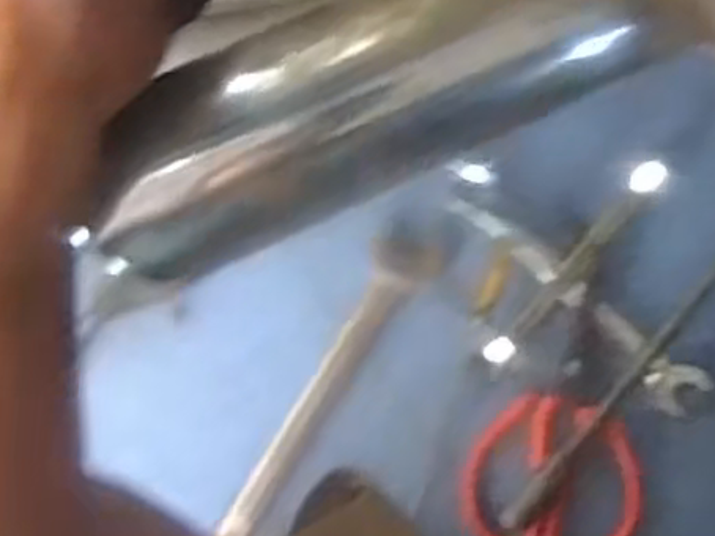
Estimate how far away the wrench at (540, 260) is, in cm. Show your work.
Edge pixels: (445, 203), (696, 402)
Physical size parallel to the image plane ≈ 19.7 cm
Size in pixels = √((696 − 445)² + (402 − 203)²) = 320 px
Focal length ≈ 1070 px
Depth = focal length × physical size / size in pixels = 1070 × 19.7 / 320 = 65.9 cm
